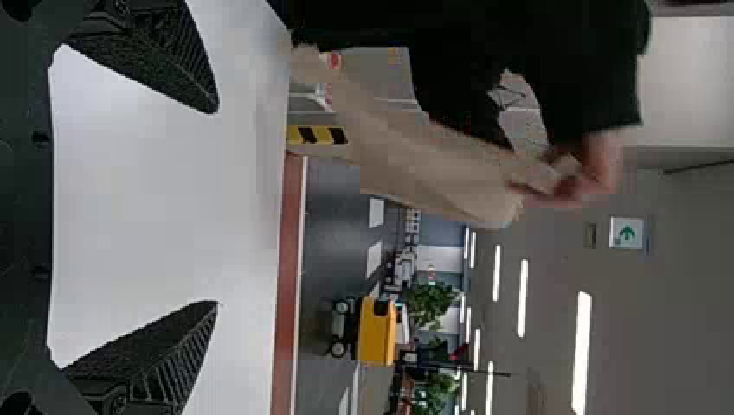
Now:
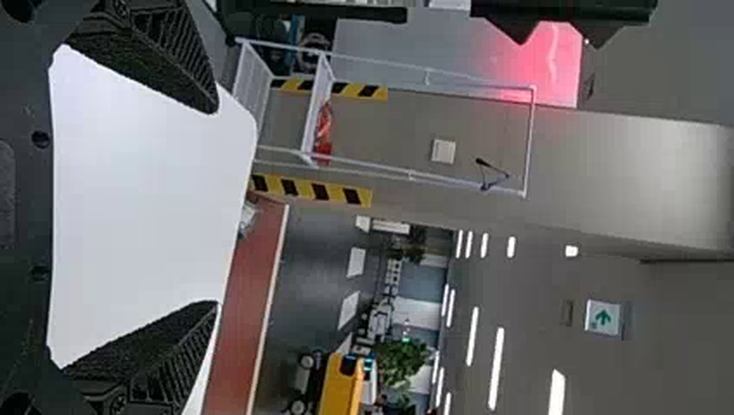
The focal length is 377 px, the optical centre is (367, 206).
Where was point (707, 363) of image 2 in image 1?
[733, 261]
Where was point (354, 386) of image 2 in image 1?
[388, 325]
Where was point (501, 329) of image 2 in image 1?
[524, 261]
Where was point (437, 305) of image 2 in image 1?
[458, 249]
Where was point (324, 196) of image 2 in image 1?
[342, 139]
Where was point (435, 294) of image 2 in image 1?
[456, 239]
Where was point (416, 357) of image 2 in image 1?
[442, 299]
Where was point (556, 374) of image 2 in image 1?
[582, 295]
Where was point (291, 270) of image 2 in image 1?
[315, 223]
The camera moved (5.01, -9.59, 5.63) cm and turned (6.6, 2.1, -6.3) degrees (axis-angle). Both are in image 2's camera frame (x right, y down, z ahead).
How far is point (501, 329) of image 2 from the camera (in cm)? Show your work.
Same point in image 1: (524, 261)
Lens distortion: small
Corrected for the turn = (524, 261) rotated by (-6.6, -2.1, 6.3) degrees = (502, 322)
Disparity in y = 322 - 329 = -7 px, too small to triangulate
Estimated depth: about 612.3 cm
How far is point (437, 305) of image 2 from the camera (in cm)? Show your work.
Same point in image 1: (458, 249)
Lens distortion: small
Corrected for the turn = (458, 249) rotated by (-6.6, -2.1, 6.3) degrees = (438, 302)
Disparity in y = 302 - 305 = -3 px, too small to triangulate
Estimated depth: about 1334.4 cm
